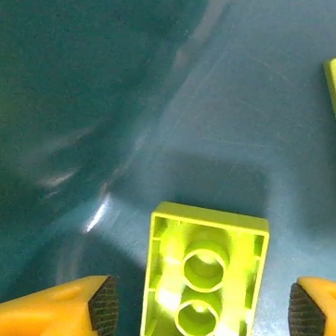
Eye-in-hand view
How far ahead, along the approach direction, is the upturned green lego at pixel (202, 288) from the gripper fingers, in millimetres? Answer: 5 millimetres
